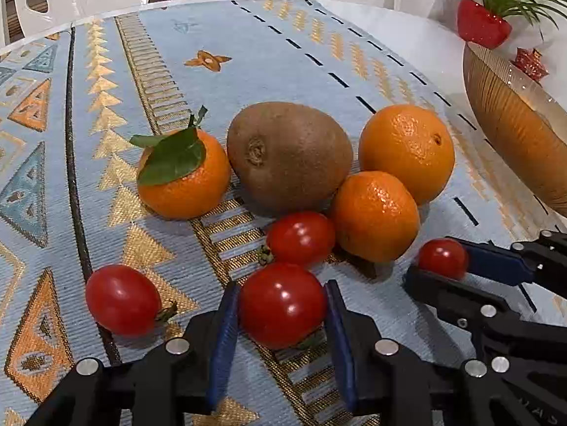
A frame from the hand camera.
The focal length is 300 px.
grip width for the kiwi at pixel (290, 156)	0.058m.
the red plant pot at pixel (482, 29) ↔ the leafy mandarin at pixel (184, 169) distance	0.800m.
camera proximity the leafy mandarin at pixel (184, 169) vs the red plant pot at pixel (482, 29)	The leafy mandarin.
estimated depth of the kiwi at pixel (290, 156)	0.124m.
